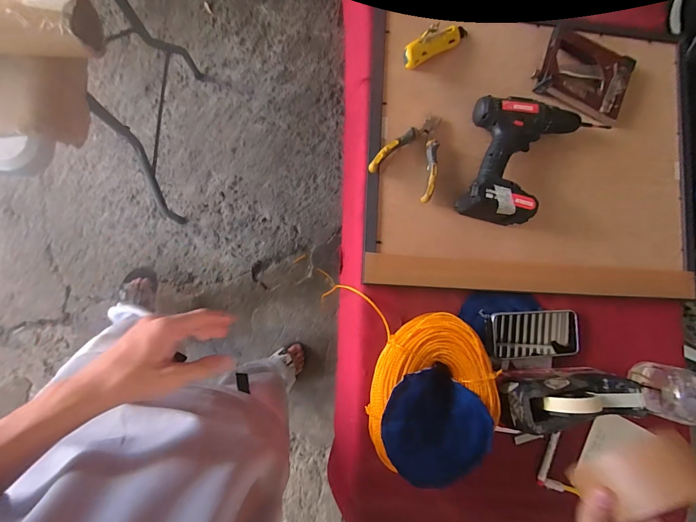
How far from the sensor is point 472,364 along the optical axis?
1.656 feet

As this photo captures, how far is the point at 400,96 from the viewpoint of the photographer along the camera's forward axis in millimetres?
608

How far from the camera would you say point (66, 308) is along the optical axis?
1.245 metres

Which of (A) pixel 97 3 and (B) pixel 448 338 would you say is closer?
(B) pixel 448 338

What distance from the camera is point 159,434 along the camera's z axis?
36.3 centimetres

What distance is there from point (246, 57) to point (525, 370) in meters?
1.456

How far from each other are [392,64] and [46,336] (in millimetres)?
1433

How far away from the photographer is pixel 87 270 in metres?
1.259

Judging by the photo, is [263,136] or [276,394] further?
[263,136]

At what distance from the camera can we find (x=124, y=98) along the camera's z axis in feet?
4.352

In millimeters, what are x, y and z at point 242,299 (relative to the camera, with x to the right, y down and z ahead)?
(-391, 144, 1296)

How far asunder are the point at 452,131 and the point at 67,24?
0.590 metres

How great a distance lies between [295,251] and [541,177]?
2.967ft

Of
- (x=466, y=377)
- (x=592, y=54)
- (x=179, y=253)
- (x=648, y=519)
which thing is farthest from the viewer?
(x=179, y=253)

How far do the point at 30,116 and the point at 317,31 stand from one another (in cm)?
118.9

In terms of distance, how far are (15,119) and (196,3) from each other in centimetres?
117.1

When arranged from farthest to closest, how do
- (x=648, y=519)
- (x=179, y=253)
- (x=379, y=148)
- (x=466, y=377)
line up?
(x=179, y=253) → (x=379, y=148) → (x=466, y=377) → (x=648, y=519)

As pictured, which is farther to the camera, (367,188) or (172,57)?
(172,57)

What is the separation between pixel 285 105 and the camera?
1376 millimetres

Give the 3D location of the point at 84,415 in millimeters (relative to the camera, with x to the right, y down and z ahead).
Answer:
(-217, 127, 288)

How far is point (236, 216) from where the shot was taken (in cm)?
131.8

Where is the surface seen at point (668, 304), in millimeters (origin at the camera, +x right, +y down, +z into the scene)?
(567, 76, 618)

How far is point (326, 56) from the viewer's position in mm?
1428
